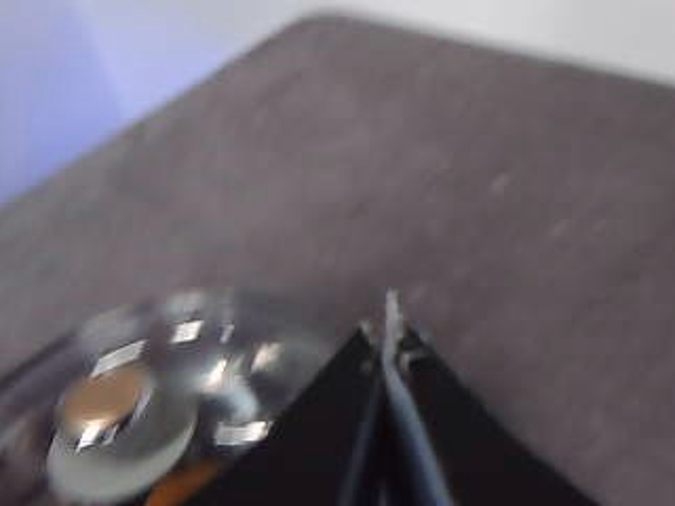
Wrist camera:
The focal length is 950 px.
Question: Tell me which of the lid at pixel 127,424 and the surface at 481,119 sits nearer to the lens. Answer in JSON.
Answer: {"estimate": "lid at pixel 127,424"}

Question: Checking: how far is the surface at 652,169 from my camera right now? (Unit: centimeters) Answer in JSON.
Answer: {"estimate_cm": 77.3}

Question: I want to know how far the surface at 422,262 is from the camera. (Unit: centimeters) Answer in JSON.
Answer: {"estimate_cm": 75.2}

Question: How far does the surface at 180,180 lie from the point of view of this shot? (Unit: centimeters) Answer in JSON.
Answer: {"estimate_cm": 92.1}

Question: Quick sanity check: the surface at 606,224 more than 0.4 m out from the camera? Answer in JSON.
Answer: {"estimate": true}

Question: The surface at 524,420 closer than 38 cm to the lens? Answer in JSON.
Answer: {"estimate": false}

